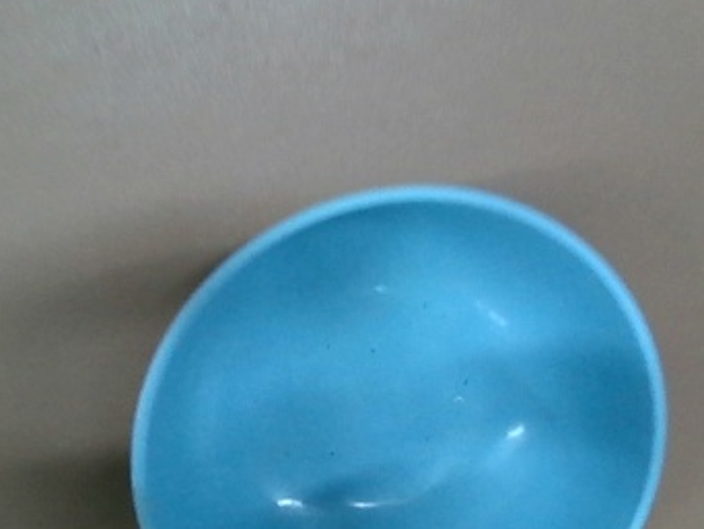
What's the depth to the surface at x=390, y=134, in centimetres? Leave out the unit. 23
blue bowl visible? Yes
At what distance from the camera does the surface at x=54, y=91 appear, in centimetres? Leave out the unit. 22
